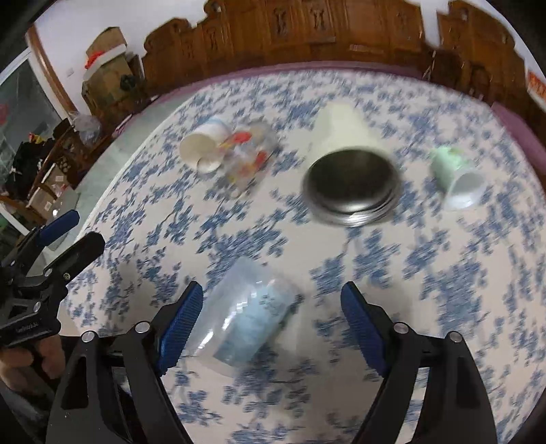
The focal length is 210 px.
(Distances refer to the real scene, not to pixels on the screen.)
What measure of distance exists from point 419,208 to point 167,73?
1.91 m

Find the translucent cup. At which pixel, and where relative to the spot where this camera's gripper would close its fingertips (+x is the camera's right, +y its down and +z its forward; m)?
[247, 319], offset (-0.019, 0.030, 0.017)

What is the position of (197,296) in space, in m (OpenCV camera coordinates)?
(-0.041, 0.037, 0.108)

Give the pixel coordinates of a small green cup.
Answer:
[456, 178]

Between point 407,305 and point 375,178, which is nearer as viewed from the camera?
point 407,305

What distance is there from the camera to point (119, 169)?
439 millimetres

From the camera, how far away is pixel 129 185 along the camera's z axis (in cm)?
36.3

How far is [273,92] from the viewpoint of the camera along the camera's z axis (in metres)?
0.44

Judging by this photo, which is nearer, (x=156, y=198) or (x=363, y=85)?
(x=156, y=198)

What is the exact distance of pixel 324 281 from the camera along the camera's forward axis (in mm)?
181

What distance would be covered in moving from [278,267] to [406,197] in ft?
0.54

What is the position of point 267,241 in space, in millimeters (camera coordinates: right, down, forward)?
(-5, 12, 216)

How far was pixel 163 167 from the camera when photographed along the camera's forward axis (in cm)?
35.7

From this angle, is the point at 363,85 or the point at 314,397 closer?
the point at 314,397

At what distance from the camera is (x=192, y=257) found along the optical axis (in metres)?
0.23

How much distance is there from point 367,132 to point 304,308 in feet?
0.53

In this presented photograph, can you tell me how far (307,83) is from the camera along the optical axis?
0.43 metres

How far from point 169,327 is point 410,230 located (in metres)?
0.22

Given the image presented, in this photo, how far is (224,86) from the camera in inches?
22.28
